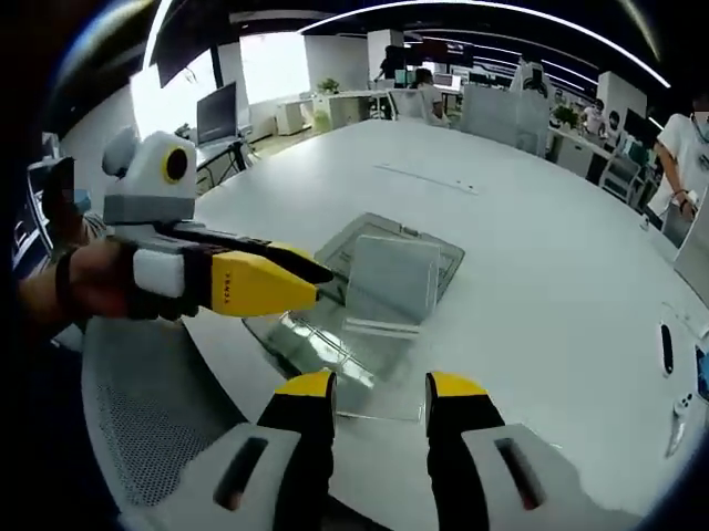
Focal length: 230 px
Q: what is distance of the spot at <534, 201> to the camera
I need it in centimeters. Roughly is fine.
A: 46
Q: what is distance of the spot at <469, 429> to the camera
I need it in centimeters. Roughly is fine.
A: 6
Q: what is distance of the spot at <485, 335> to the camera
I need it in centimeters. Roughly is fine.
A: 25
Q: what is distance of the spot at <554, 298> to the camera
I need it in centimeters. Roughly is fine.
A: 27
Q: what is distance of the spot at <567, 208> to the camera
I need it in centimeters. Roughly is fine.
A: 45
